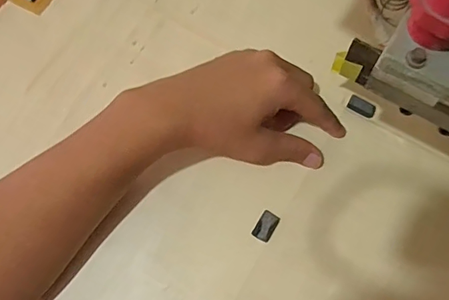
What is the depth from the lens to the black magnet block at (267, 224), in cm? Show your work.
Opposite edges: (273, 213), (257, 239)
Actual size across the line of sight ≈ 2.4 cm
Size in the image = sqrt((273 - 257)^2 + (239 - 213)^2) = 31 px
Focal length ≈ 460 px
Distance from the camera = focal length * actual size / size in the image = 460 * 2.4 / 31 = 35.6 cm
